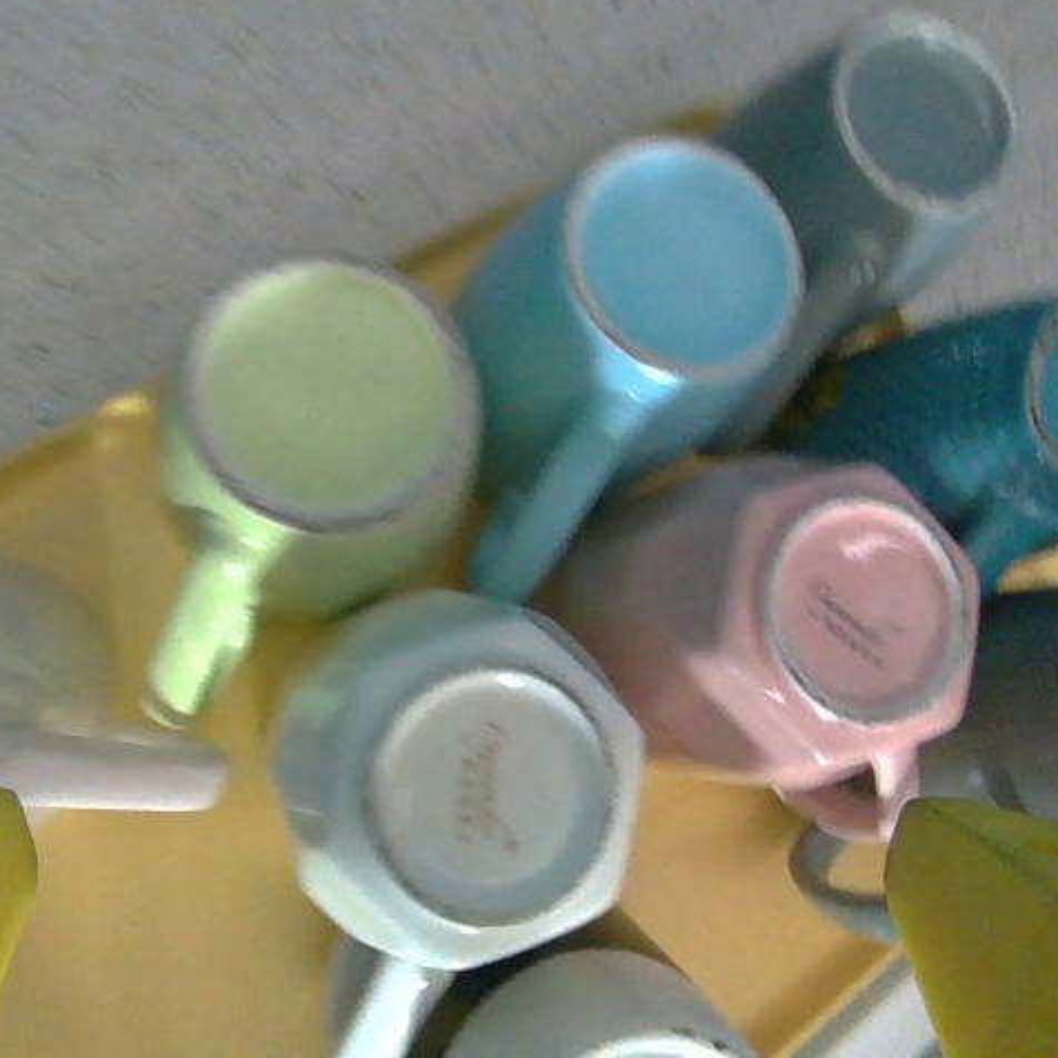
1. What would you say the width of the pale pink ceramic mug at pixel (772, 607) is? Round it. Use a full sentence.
In reality, the pale pink ceramic mug at pixel (772, 607) is 0.09 metres wide.
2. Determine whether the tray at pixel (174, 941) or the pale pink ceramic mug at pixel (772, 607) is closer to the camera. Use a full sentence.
When the tray at pixel (174, 941) and the pale pink ceramic mug at pixel (772, 607) are compared by distance to the camera, the closer is the pale pink ceramic mug.
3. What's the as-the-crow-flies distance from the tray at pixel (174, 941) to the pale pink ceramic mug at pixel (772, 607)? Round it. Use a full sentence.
The real-world distance between the tray at pixel (174, 941) and the pale pink ceramic mug at pixel (772, 607) is approximately 0.18 metres.
